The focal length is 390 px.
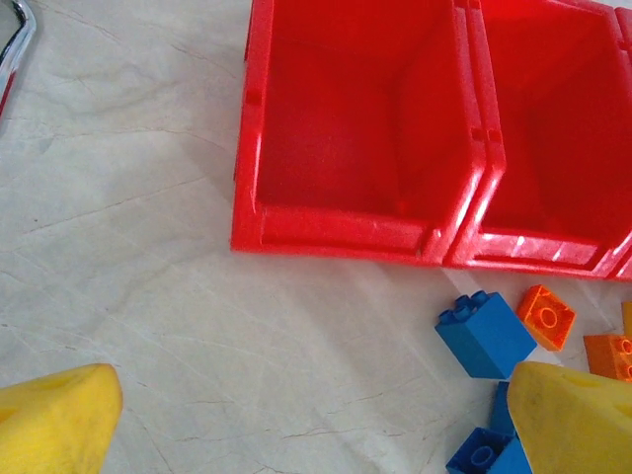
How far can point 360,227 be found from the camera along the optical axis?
0.20 meters

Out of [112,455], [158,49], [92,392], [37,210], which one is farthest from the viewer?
[158,49]

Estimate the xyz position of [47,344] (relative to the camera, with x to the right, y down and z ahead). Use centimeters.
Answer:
(-12.9, 5.2, 18.9)

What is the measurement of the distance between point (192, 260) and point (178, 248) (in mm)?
10

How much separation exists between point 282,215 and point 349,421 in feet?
0.40

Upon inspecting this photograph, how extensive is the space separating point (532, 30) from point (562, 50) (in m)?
0.03

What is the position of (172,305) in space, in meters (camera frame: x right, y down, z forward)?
(-0.075, 0.036, 0.209)

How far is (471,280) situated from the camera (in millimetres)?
262

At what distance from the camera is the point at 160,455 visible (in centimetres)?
18.7

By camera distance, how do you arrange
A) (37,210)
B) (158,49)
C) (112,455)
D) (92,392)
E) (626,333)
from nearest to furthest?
(92,392), (112,455), (37,210), (158,49), (626,333)

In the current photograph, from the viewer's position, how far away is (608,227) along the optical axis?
9.69 inches

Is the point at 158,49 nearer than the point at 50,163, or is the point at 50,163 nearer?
the point at 50,163

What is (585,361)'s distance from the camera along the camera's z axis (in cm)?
26.5

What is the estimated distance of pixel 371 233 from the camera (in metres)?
0.20

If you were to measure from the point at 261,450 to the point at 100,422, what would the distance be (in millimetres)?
135

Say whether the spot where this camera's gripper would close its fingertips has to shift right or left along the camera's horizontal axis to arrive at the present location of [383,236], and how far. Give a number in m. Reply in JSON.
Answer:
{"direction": "right", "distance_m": 0.037}

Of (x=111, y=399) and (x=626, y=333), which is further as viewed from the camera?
(x=626, y=333)

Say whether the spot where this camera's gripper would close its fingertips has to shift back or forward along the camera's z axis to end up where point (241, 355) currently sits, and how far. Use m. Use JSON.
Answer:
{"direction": "forward", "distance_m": 0.118}

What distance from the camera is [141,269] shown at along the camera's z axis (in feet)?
0.69

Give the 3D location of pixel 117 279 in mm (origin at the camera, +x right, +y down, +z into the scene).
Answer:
(-103, 22, 206)

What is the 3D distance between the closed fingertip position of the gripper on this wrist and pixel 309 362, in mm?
131

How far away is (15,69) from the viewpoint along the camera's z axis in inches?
8.76

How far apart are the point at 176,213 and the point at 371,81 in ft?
0.56

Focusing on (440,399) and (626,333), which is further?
(626,333)

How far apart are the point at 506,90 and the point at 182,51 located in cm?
24.5

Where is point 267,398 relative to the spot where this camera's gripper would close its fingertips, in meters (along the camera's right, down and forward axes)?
(-0.024, 0.051, 0.114)

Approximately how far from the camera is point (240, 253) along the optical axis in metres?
0.23
